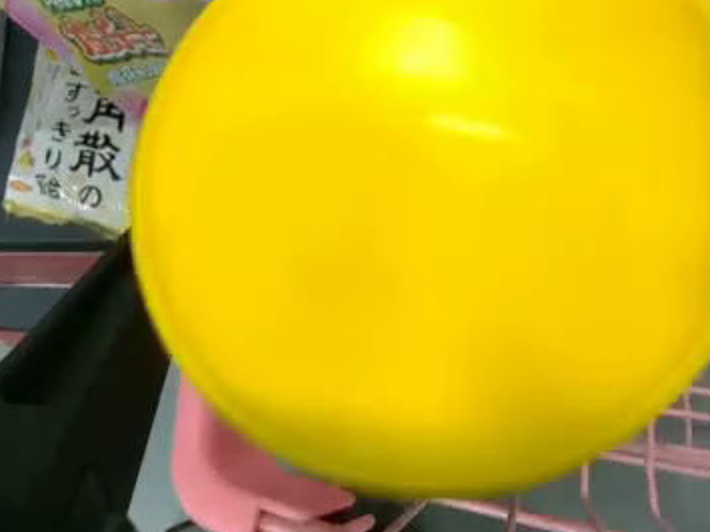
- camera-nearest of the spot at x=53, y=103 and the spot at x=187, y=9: the spot at x=187, y=9
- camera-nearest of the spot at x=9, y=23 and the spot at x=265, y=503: the spot at x=265, y=503
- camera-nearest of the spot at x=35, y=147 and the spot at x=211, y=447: the spot at x=211, y=447
